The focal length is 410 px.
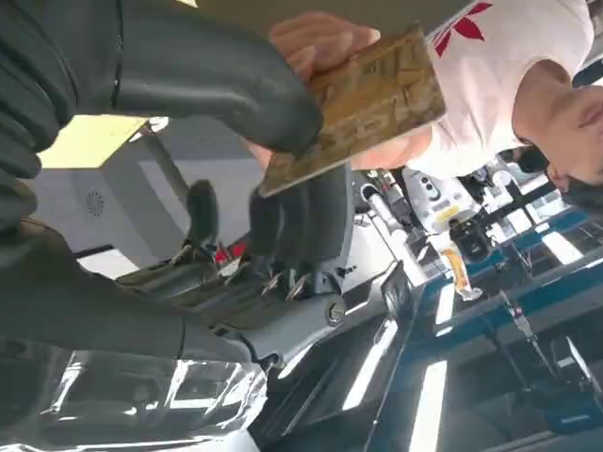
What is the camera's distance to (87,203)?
1514mm

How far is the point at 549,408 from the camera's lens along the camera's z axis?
186.0 cm

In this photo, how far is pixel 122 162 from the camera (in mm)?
1548

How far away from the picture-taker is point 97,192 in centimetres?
147.4

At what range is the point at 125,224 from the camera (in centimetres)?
144.6

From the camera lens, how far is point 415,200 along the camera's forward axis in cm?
195.7

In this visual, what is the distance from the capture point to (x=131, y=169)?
61.35 inches
